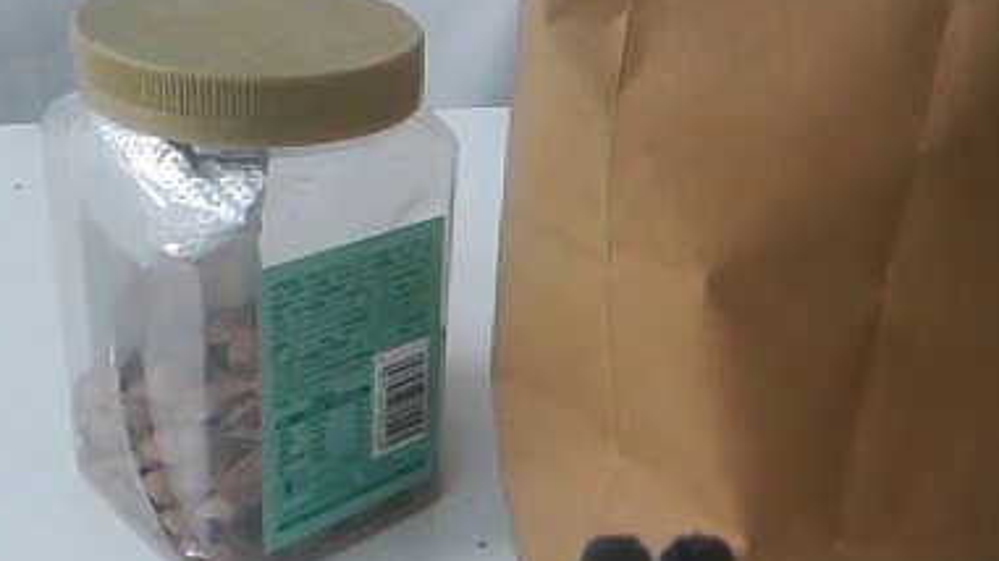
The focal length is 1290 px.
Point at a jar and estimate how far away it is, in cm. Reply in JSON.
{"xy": [253, 169], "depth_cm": 33.6}
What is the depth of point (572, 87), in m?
0.30
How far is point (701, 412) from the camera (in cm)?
32.0
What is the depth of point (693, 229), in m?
0.30
